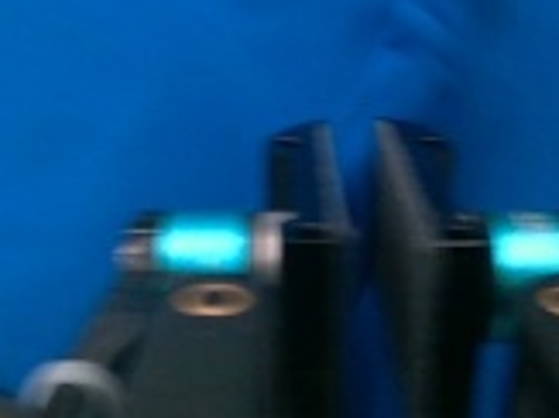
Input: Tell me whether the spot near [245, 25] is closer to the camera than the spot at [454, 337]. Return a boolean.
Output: False
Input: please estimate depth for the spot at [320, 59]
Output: 141 millimeters
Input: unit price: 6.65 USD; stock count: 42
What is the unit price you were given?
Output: The unit price is 6.65 USD.
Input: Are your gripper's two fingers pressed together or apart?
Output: They are slightly apart, with a narrow gap between them.
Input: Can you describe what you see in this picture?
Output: My black two-fingered gripper, with bright cyan parts on either side, is in front of a blue, fabric-like surface that fills the background.
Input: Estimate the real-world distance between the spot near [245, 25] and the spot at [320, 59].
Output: 19 millimeters
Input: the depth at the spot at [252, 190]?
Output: 131 millimeters
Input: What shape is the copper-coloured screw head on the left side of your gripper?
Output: It is round, looking like an oval from this angle.
